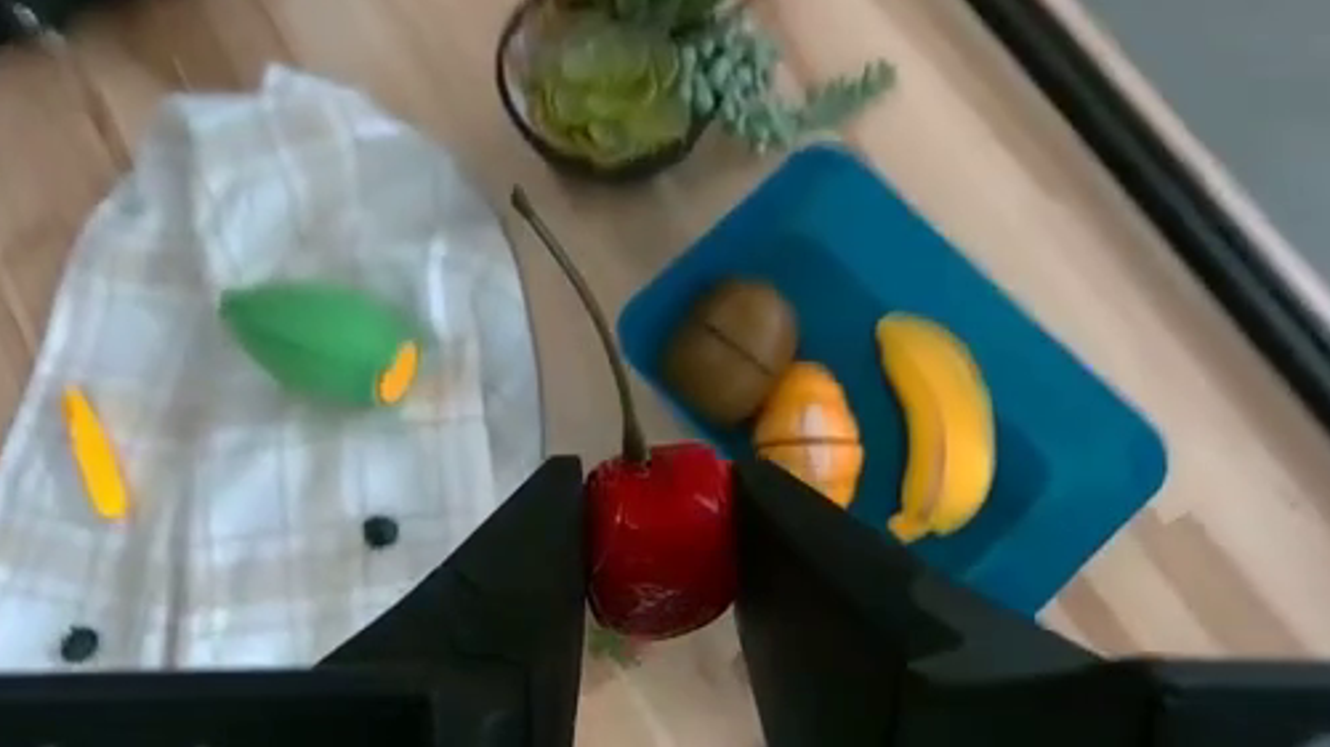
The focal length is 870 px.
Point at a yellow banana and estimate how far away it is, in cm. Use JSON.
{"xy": [937, 421], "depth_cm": 35.7}
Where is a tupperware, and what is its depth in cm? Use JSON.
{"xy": [1046, 474], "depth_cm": 37.9}
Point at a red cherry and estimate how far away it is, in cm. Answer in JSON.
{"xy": [653, 527], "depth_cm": 9.3}
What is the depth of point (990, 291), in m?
0.337
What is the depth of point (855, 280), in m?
0.406
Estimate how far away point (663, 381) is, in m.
0.368
